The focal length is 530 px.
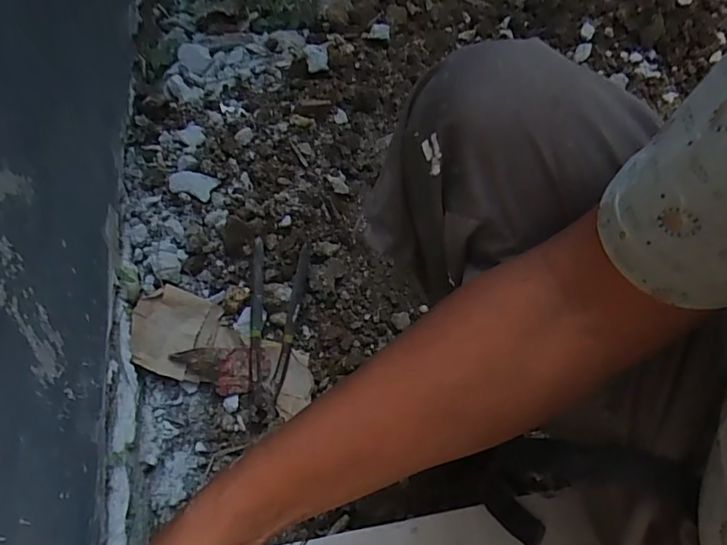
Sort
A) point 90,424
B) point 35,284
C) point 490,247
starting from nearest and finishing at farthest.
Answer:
point 490,247 → point 35,284 → point 90,424

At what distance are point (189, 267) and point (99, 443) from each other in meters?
0.260

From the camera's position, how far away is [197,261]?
68.4 centimetres

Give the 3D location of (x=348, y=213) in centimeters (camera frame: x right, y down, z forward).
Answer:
(-2.1, -8.1, 72.7)

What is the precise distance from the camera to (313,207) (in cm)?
69.6

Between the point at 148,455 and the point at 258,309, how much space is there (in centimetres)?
20.1

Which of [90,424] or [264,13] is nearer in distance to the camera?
[90,424]

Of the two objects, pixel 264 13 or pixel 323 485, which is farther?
pixel 264 13

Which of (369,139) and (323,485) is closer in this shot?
(323,485)

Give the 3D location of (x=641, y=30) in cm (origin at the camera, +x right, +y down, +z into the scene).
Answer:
(47.5, -41.4, 90.9)

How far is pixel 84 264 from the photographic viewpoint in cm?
51.0

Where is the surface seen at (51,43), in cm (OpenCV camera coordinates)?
(-33.9, -24.9, 57.6)

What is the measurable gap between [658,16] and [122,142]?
2.860 ft

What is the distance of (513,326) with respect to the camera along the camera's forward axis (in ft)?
0.905

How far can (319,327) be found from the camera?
0.667 m

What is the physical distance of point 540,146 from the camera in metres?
0.297

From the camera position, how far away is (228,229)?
0.675m

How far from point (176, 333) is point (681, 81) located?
2.881 feet

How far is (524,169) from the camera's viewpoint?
300 mm

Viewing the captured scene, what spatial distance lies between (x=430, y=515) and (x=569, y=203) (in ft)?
0.969

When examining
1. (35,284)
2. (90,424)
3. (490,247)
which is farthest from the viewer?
(90,424)

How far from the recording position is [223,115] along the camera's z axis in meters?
0.783

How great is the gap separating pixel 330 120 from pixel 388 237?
441mm
